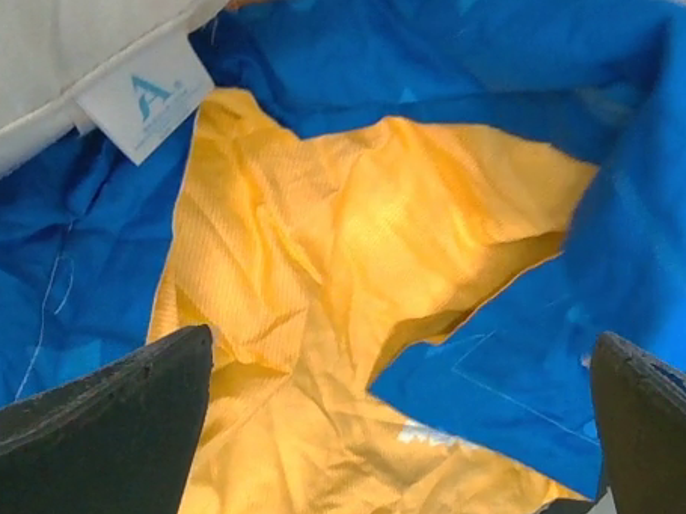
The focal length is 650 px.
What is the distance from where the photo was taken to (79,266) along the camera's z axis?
269mm

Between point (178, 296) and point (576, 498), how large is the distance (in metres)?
0.40

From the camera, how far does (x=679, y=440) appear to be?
90mm

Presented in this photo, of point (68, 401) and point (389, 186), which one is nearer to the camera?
point (68, 401)

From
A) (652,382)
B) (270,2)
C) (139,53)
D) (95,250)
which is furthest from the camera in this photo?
(270,2)

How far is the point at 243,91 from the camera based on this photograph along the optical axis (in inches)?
13.33

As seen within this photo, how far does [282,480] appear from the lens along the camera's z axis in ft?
1.28

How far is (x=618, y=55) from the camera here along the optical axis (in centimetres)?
24.9

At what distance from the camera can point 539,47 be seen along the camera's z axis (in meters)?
0.27

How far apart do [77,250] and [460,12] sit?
18.8 centimetres

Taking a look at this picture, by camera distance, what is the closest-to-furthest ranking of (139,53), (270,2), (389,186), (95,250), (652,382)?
(652,382) → (139,53) → (95,250) → (270,2) → (389,186)

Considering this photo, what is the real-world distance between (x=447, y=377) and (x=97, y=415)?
381 millimetres

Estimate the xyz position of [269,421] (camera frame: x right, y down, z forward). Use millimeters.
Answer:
(-42, 96, 386)

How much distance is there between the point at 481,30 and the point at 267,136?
135 mm

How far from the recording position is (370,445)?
431mm

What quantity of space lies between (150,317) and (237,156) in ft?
0.37

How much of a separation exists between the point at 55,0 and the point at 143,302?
12.5 centimetres

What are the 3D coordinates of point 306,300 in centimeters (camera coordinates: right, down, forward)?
(-1.9, 2.5, 37.0)

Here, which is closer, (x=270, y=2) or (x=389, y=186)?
(x=270, y=2)

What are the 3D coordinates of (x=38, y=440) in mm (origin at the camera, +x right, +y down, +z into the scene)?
(-39, 24, 89)

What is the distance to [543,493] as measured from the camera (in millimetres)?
512

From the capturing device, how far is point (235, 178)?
355 millimetres

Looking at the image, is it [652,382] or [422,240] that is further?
[422,240]
